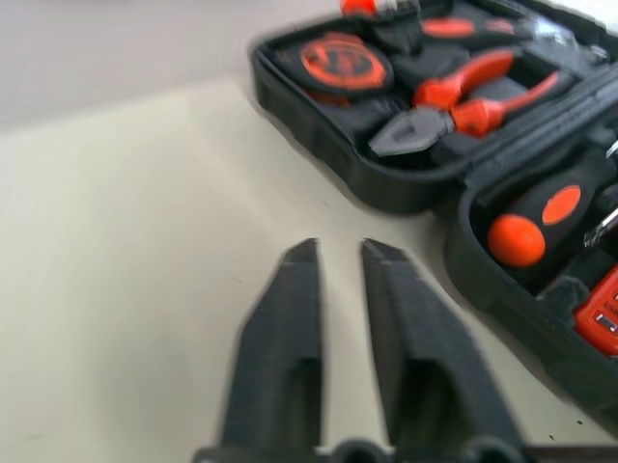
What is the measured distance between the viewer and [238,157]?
19.8 cm

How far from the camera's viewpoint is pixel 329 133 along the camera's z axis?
0.577 ft

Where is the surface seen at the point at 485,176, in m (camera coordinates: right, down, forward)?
(0.076, -0.025, 0.162)

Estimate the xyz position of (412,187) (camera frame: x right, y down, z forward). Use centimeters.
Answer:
(4.5, -2.0, 16.1)

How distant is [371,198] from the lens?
16.8 cm

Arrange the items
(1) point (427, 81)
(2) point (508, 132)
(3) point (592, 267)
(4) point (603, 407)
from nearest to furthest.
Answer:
1. (4) point (603, 407)
2. (3) point (592, 267)
3. (2) point (508, 132)
4. (1) point (427, 81)

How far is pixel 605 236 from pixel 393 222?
0.090 m

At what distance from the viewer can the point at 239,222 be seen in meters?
0.169

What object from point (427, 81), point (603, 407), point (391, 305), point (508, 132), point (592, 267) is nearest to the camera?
point (391, 305)

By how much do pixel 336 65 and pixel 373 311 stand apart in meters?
0.170

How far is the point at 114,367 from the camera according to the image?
12.8 centimetres

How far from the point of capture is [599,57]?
0.807ft

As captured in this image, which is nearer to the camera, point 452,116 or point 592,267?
point 592,267

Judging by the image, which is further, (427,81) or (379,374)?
(427,81)

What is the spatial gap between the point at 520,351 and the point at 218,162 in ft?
0.518

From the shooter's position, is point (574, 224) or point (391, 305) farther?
point (574, 224)

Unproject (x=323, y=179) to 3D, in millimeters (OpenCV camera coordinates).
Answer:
(8, -28, 192)

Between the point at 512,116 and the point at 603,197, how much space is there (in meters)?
0.059

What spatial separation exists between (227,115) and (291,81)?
4.7 cm

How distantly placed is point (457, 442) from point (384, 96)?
0.182m

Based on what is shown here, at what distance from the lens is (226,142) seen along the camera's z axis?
8.08 inches

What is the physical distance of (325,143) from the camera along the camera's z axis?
180 mm

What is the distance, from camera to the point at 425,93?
0.201 m
